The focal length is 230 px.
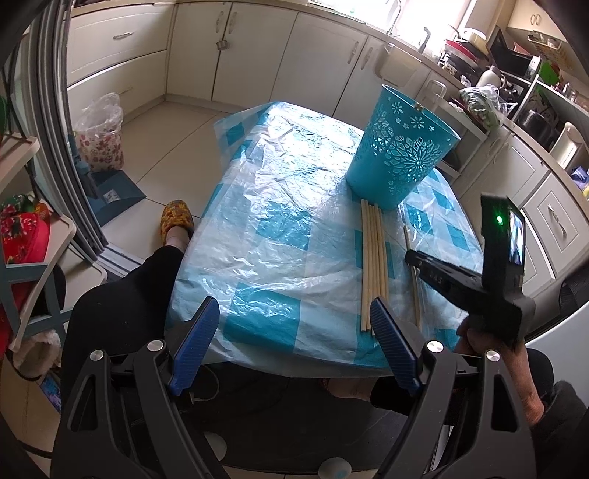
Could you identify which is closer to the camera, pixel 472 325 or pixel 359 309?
pixel 472 325

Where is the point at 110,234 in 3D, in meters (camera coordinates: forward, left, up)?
(0.577, 0.610, 0.018)

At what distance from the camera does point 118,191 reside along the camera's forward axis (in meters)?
0.667

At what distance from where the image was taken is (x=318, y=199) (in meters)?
0.283

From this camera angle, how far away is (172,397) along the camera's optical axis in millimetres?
50

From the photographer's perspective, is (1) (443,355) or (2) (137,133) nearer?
(1) (443,355)

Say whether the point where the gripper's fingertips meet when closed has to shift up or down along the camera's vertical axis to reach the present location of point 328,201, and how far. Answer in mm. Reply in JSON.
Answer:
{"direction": "up", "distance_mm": 84}

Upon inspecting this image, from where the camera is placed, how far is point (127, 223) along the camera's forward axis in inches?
24.51

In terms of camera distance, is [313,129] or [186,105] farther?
[186,105]

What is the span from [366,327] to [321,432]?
19.18 inches

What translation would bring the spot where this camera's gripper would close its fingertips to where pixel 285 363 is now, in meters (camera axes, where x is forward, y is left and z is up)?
(0.033, 0.006, -0.065)

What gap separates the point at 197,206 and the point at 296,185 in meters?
0.588

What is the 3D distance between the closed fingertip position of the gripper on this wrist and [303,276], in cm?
7.7

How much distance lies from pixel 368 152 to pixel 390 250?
0.133 m

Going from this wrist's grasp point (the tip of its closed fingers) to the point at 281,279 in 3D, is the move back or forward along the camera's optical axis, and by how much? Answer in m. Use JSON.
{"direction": "forward", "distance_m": 0.067}

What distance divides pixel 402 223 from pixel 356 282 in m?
0.156

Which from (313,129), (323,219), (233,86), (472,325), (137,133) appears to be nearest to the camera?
(472,325)

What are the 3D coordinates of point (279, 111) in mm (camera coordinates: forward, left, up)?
(411, 28, 260)

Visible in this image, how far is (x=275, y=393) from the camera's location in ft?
1.552

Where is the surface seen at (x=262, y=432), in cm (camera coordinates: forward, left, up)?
(40.0, 7.4, -47.1)

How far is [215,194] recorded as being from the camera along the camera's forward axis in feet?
0.775

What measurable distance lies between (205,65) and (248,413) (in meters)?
1.590

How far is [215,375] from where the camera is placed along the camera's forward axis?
1.497ft

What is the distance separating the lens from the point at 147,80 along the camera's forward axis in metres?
0.880

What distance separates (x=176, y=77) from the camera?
1.024 meters

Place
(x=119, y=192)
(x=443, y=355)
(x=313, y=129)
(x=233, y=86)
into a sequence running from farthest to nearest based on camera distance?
(x=233, y=86)
(x=119, y=192)
(x=313, y=129)
(x=443, y=355)

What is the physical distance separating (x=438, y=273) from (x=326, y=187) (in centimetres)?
19.0
